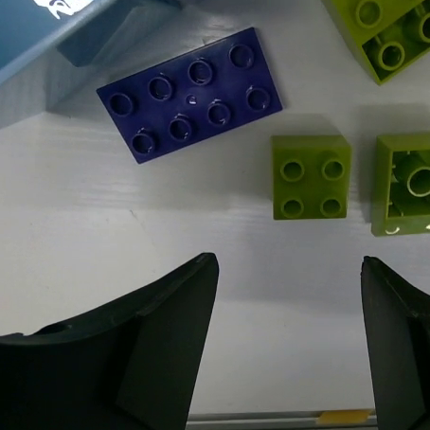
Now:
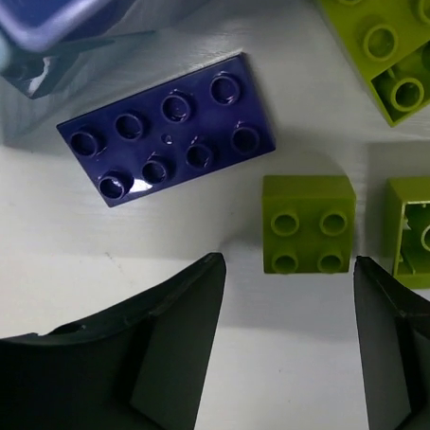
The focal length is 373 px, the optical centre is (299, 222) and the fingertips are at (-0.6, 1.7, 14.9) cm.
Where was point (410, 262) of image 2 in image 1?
[398, 206]
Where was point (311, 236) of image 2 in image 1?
[314, 181]
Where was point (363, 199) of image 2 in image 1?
[357, 152]
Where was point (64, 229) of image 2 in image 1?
[94, 187]
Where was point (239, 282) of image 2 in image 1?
[249, 235]
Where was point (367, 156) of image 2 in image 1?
[359, 117]
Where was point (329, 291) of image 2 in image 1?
[330, 241]
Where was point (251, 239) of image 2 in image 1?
[262, 191]
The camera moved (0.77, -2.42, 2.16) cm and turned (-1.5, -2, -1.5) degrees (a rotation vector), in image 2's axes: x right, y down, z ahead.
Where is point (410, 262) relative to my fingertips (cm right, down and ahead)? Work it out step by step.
In image 1: (398, 206)
Lens distortion: small
With the camera's turn undone = (398, 206) rotated by (1.5, 2, 1.5) degrees = (413, 199)
Parallax in y = 199 - 262 = -63 px
Pixels from centre = 199 - 222 = -23 px
Depth = (focal length * move down - pixels from centre * move ahead) / parallax = (373 * (-2.42) - (-23) * 2.16) / (-63) = (-902.66 - (-49.68)) / (-63) = -852.98 / (-63) = 13.5 cm
Right of the camera = (x - centre x) * depth / focal length = (410 - 299) * 13.5 / 373 = 4.0 cm
Down from the camera = (y - centre y) * depth / focal length = (262 - 222) * 13.5 / 373 = 1.4 cm
From the fingertips = (right, down, depth) - fingertips = (4.0, 1.4, 13.5) - (-0.6, 1.7, 14.9) = (4.6, -0.3, -1.4) cm
Between the fingers? maybe
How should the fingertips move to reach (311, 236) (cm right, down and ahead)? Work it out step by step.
In image 1: (314, 181)
Lens distortion: small
With the camera's turn undone = (314, 181) rotated by (1.5, 2, 1.5) degrees = (328, 172)
Parallax in y = 172 - 236 = -64 px
Pixels from centre = 172 - 222 = -50 px
Depth = (focal length * move down - pixels from centre * move ahead) / parallax = (373 * (-2.42) - (-50) * 2.16) / (-64) = (-902.66 - (-108)) / (-64) = -794.66 / (-64) = 12.4 cm
Right of the camera = (x - centre x) * depth / focal length = (311 - 299) * 12.4 / 373 = 0.4 cm
Down from the camera = (y - centre y) * depth / focal length = (236 - 222) * 12.4 / 373 = 0.5 cm
From the fingertips = (right, down, depth) - fingertips = (0.4, 0.5, 12.4) - (-0.6, 1.7, 14.9) = (1.0, -1.2, -2.5) cm
Between the fingers? no
